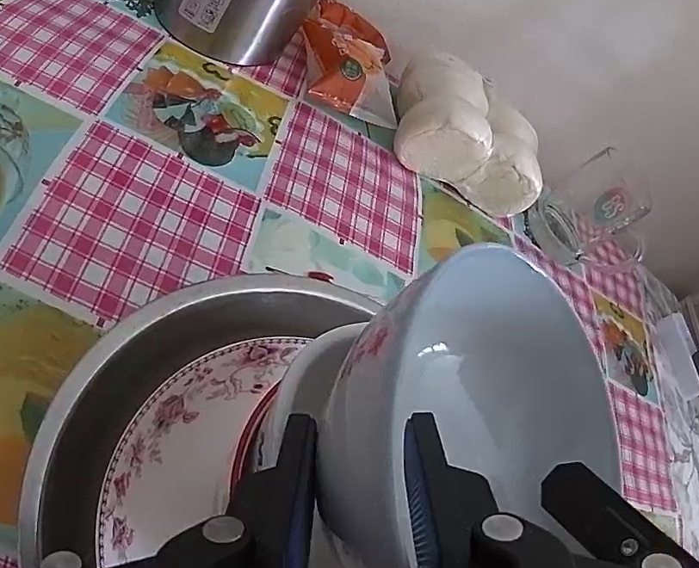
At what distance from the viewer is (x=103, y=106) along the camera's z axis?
302mm

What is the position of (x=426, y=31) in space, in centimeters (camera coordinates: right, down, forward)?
(8.2, -27.3, 52.1)

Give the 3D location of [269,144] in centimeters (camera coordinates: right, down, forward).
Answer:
(-5.8, -10.2, 37.3)

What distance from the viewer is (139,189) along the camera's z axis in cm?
29.1

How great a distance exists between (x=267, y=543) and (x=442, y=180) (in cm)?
42.0

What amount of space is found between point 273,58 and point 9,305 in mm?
310

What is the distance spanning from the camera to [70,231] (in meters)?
0.253

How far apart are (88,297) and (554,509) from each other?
0.743 ft

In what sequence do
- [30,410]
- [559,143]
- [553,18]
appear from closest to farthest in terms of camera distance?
1. [30,410]
2. [553,18]
3. [559,143]

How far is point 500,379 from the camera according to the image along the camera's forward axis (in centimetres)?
16.6

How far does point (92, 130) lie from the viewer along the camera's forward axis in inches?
11.39

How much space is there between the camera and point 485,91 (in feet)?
1.580

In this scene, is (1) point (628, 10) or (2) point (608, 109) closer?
(1) point (628, 10)

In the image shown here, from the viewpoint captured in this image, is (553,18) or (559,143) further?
(559,143)

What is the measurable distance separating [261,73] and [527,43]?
30.0 centimetres

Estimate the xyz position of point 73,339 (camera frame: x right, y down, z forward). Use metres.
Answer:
(-0.132, 0.026, 0.227)

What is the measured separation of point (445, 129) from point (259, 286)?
0.253 metres

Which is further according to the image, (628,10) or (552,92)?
(552,92)

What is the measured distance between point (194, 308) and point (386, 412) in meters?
0.136

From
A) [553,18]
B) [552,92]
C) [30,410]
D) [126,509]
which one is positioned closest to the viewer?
[126,509]

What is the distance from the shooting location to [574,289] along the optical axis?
0.524m

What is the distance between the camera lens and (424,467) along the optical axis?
91 millimetres

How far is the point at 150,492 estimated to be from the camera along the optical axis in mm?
178
